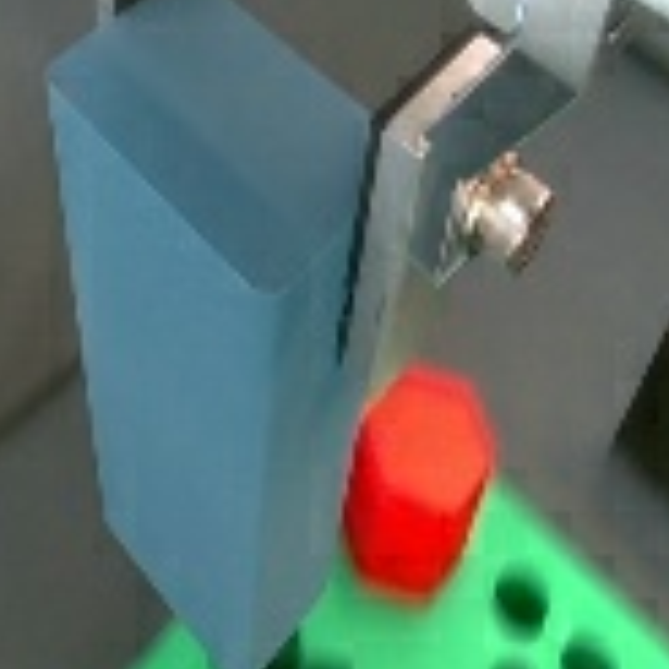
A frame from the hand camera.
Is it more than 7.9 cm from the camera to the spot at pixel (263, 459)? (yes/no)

Yes.

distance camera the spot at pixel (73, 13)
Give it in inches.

About 17.2 in.

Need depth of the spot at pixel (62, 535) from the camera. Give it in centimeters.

About 40.0 cm.

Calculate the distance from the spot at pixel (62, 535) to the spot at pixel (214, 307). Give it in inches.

About 12.1 in.

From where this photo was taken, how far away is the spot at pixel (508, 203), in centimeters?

About 11.2 cm.

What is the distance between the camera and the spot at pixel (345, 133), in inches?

About 5.2 in.

